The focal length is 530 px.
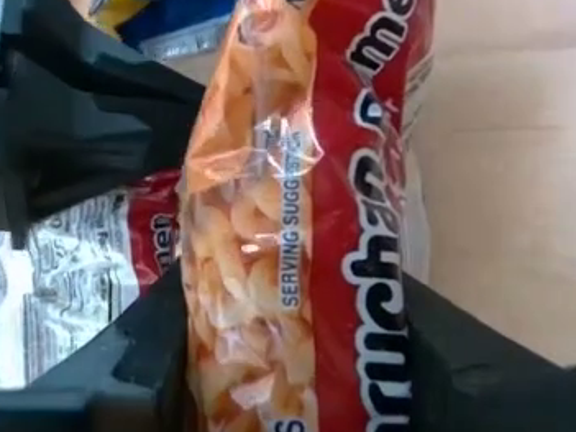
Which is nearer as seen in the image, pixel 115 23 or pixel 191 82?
pixel 191 82

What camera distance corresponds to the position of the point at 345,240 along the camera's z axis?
7.2cm

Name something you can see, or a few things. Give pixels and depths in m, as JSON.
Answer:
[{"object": "red beef-flavour Maruchan packet", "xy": [306, 137], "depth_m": 0.074}]

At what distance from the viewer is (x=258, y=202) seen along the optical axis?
2.93 inches

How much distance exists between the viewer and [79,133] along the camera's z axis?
13.3cm

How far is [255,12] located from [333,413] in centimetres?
5.8

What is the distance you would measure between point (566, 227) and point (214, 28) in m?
0.118

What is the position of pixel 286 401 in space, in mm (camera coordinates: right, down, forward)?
(0, 23, 68)

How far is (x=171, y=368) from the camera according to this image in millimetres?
62

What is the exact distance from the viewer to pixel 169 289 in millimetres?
84

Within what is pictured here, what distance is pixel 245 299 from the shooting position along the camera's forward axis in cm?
7.2

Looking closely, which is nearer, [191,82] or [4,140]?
[4,140]

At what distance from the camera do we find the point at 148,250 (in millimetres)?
156

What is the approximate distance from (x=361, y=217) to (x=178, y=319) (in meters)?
0.029

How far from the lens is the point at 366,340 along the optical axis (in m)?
0.070

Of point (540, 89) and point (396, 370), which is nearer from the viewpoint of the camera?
point (396, 370)

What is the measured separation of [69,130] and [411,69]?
3.45 inches

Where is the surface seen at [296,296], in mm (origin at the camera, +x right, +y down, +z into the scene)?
(1, 10, 70)
